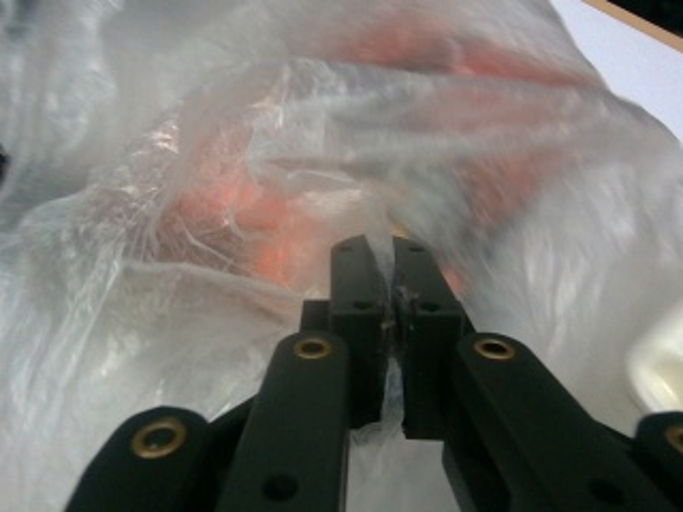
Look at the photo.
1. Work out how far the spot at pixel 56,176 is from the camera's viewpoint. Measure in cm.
21.4 cm
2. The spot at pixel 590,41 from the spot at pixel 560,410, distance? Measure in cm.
35.9 cm
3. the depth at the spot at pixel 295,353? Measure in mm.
71 mm
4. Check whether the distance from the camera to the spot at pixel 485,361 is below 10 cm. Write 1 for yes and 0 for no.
1
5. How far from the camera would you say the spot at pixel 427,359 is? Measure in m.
0.078 m
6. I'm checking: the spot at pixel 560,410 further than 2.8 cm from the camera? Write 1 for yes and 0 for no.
1
